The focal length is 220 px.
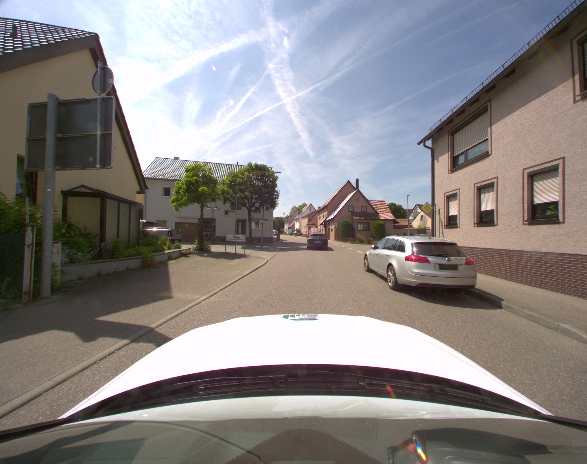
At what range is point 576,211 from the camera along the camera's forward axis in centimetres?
505

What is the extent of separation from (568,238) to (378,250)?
4327mm

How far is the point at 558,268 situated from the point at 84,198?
539 inches

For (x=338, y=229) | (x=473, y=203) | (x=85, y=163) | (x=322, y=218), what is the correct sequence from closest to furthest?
(x=85, y=163) → (x=473, y=203) → (x=338, y=229) → (x=322, y=218)

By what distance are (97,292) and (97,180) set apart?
591 cm

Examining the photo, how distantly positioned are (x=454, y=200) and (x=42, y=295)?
43.5 ft

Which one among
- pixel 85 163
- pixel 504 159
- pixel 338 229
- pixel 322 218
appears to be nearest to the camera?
pixel 85 163

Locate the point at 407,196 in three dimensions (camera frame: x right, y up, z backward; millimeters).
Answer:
(13730, 4238, -27336)

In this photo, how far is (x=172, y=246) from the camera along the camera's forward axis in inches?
458

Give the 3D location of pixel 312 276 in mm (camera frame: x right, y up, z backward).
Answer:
(504, -1563, -7520)

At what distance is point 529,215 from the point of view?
6.19 meters

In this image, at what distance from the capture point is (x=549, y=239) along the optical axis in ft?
18.4

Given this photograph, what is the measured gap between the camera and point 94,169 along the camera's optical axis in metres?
4.69

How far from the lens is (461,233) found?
8815mm

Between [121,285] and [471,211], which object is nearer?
[121,285]

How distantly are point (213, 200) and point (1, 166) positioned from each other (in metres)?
8.75

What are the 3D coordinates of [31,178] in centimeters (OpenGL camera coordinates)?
(-781, 151, -644)

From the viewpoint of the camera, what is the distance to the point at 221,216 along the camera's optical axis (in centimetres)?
2449

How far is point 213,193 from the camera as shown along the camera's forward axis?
46.8 ft

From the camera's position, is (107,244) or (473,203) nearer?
(107,244)

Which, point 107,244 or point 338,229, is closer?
point 107,244

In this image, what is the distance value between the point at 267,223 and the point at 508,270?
21.8 metres

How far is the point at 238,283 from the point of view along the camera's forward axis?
6.71 metres
